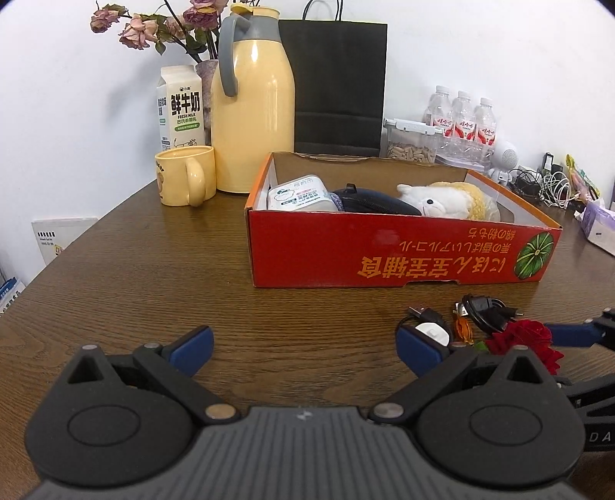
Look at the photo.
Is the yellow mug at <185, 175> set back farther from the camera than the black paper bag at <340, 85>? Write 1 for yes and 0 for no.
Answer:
0
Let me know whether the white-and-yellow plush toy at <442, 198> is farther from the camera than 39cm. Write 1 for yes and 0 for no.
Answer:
0
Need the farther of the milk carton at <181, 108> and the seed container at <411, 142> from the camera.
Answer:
the seed container
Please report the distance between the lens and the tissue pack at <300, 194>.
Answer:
27.6cm
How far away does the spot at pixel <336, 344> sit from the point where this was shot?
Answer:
19.1cm
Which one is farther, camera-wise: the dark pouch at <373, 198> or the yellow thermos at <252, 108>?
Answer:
the yellow thermos
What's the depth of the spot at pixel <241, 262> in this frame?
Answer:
27.7cm
